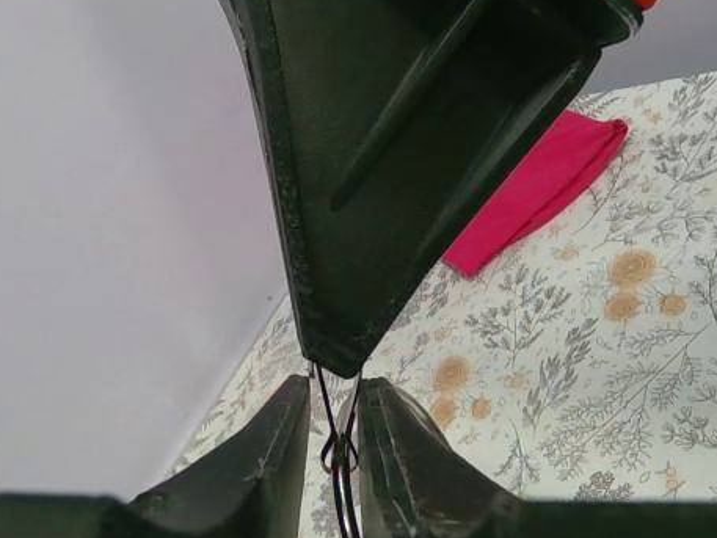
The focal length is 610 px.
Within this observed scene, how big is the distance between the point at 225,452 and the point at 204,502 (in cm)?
2.1

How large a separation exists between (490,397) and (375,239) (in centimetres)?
43.3

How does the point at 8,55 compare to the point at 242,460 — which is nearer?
the point at 242,460

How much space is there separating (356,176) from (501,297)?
498mm

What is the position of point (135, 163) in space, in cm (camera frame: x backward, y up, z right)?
(-73.9, 12.6, -26.9)

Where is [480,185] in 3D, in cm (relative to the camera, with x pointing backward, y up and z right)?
(-12.2, 1.6, 2.4)

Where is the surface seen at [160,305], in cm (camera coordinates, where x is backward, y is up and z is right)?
(-76.6, -4.6, -25.1)

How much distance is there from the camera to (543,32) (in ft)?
0.368

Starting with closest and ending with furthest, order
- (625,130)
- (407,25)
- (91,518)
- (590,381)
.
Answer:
(91,518) < (407,25) < (590,381) < (625,130)

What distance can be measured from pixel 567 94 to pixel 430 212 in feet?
0.108

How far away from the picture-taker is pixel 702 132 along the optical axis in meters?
0.576

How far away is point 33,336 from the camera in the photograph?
2.200 ft

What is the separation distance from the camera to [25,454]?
2.192ft

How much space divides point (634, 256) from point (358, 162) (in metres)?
0.475

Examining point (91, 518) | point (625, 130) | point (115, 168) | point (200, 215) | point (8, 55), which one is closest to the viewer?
point (91, 518)

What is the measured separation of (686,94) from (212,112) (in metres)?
0.546

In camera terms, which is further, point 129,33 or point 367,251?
point 129,33

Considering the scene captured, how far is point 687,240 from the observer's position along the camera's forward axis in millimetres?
508

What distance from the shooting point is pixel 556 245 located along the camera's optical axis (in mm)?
595

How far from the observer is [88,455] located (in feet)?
2.341

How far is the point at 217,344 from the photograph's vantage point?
2.684 feet

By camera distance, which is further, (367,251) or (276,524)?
(367,251)

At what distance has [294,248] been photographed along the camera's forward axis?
0.390 ft
